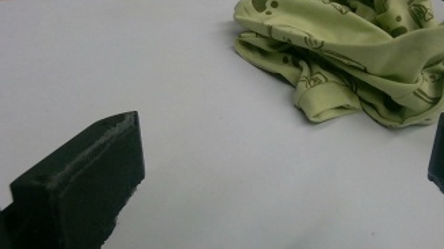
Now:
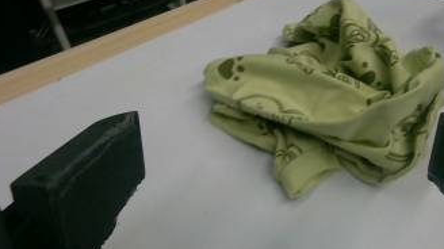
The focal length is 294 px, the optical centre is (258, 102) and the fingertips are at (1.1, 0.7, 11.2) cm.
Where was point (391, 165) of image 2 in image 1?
[417, 104]
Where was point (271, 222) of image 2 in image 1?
[288, 138]
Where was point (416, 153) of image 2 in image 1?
out of view
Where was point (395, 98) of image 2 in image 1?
[434, 28]
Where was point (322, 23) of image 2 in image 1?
out of view
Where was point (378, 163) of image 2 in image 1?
[402, 101]
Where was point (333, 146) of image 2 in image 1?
[357, 85]
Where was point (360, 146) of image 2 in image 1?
[387, 81]
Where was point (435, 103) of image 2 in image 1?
out of view
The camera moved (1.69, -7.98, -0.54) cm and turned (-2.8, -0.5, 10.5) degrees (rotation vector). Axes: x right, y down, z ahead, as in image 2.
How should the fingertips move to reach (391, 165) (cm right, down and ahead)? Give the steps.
Same point in image 1: (417, 104)
Lens distortion: small
With the camera's turn undone = (417, 104) rotated by (2.8, 0.5, -10.5) degrees = (417, 60)
Parallax in y = 60 - 165 = -105 px
Pixels from centre = 60 - 102 = -42 px
Depth = (focal length * move down - pixels from centre * move ahead) / parallax = (294 * (-7.98) - (-42) * (-0.54)) / (-105) = (-2346.12 - 22.68) / (-105) = -2368.8 / (-105) = 22.6 cm
Right of the camera = (x - centre x) * depth / focal length = (391 - 258) * 22.6 / 294 = 10.2 cm
Down from the camera = (y - centre y) * depth / focal length = (165 - 102) * 22.6 / 294 = 4.8 cm
Offset = (right, down, depth) - fingertips = (10.2, 4.8, 22.6) - (1.1, 0.7, 11.2) = (9.1, 4.1, 11.4) cm
Would the fingertips close on that exact spot? no
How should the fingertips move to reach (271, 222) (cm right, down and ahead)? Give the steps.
Same point in image 1: (288, 138)
Lens distortion: small
With the camera's turn undone = (288, 138) rotated by (2.8, 0.5, -10.5) degrees = (295, 117)
Parallax in y = 117 - 222 = -105 px
Pixels from centre = 117 - 102 = 15 px
Depth = (focal length * move down - pixels from centre * move ahead) / parallax = (294 * (-7.98) - 15 * (-0.54)) / (-105) = (-2346.12 - (-8.1)) / (-105) = -2338.02 / (-105) = 22.3 cm
Right of the camera = (x - centre x) * depth / focal length = (271 - 258) * 22.3 / 294 = 1.0 cm
Down from the camera = (y - centre y) * depth / focal length = (222 - 102) * 22.3 / 294 = 9.1 cm
Offset = (right, down, depth) - fingertips = (1.0, 9.1, 22.3) - (1.1, 0.7, 11.2) = (-0.1, 8.4, 11.1) cm
Would the fingertips close on that exact spot? no
